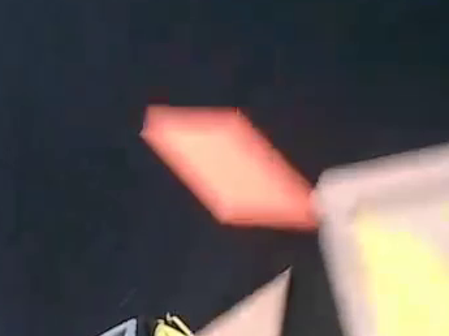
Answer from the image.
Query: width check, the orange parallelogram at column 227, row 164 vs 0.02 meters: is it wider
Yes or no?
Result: yes
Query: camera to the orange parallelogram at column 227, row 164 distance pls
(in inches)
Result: about 8.4 inches
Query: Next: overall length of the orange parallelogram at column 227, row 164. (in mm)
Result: about 63 millimeters
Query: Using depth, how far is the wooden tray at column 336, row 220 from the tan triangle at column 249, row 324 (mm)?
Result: about 47 millimeters
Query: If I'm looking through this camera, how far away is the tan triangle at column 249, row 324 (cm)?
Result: about 20.4 centimeters
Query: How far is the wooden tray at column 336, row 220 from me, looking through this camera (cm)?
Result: about 20.6 centimeters
